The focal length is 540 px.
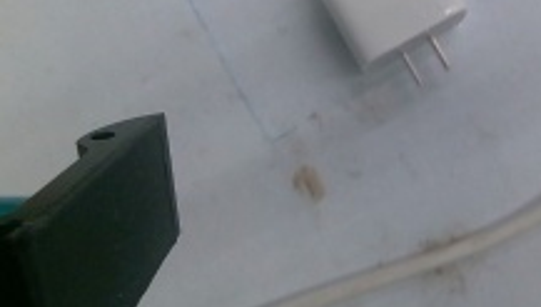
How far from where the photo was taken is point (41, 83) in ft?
0.864

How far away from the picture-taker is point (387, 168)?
223mm

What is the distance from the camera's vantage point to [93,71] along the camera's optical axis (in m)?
0.257

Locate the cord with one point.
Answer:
[484,245]

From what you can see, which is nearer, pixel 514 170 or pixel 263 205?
pixel 514 170

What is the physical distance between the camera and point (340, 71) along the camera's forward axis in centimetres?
23.0

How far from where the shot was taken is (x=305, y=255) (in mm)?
230

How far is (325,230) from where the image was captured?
0.750ft

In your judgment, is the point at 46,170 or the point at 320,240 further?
the point at 46,170

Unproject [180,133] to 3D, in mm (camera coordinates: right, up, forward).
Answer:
(-38, 9, 246)

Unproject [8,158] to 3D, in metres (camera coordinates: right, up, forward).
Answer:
(-0.116, -0.002, 0.265)

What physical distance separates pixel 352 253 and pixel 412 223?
0.028m

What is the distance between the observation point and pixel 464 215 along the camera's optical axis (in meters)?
0.215

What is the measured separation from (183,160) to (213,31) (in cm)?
5.9

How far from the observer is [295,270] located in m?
0.231

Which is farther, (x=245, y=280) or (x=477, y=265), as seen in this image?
(x=245, y=280)

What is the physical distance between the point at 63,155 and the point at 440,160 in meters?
0.166

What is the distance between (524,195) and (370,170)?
0.065 m
